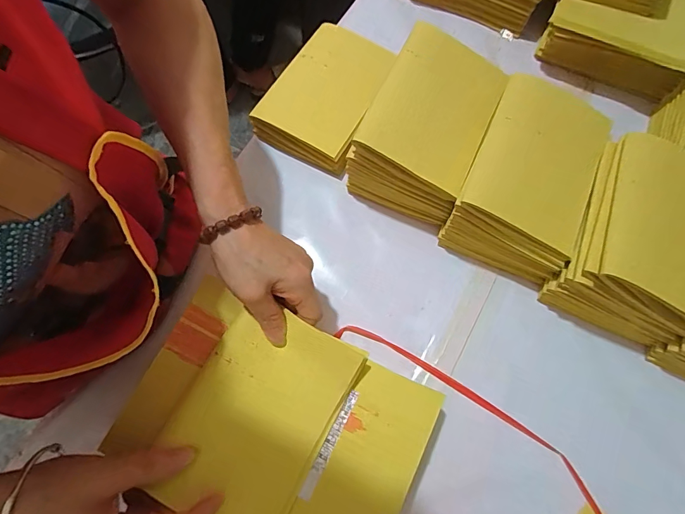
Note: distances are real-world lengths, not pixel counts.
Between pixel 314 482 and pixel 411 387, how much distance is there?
0.104 m

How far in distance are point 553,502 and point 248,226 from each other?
14.15 inches

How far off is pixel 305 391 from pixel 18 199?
223 mm

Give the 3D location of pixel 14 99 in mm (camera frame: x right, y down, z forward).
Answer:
(-141, -67, 171)

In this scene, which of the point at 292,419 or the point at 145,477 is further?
the point at 292,419

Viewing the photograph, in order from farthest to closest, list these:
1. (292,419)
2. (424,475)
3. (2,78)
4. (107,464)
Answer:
(424,475), (292,419), (107,464), (2,78)

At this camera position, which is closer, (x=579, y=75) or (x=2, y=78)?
(x=2, y=78)

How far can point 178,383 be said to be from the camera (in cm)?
31.9

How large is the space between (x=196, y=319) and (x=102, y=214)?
0.365 feet

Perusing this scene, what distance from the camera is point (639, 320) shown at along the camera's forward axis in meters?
0.362

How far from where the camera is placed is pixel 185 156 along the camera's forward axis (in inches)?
11.60

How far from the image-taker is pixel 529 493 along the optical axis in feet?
1.184

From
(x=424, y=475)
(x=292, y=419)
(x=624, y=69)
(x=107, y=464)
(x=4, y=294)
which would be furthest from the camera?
(x=624, y=69)

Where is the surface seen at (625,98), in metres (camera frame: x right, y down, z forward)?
(0.363, -0.204, 0.511)

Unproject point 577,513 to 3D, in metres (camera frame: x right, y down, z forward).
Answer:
(0.209, 0.228, 0.355)

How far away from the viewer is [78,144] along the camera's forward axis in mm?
199

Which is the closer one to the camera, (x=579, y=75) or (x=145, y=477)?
(x=145, y=477)

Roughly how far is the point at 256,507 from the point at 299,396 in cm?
8.1

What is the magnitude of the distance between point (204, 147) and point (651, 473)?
1.712 ft

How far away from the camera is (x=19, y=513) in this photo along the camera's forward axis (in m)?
0.234

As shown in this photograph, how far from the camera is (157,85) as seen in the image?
0.982 ft

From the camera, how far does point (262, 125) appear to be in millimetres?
447

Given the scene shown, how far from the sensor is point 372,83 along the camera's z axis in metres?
0.467
